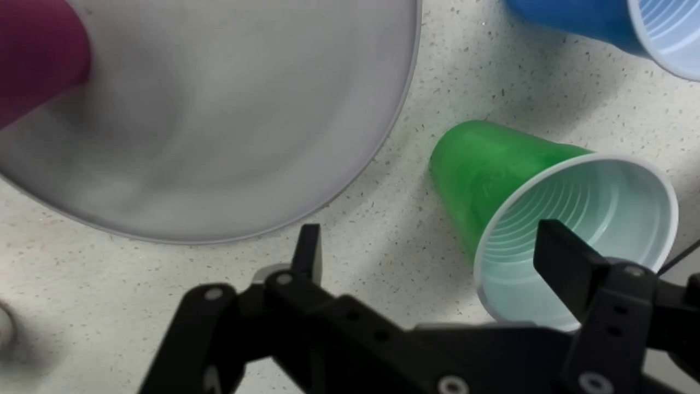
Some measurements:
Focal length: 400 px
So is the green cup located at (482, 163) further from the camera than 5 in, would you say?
yes
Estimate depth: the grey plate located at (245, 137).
~24.9 cm
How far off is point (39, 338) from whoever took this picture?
~29.7 cm
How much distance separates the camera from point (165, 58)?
~22.4 cm
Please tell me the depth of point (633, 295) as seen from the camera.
~9.9 cm
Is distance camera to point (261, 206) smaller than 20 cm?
no
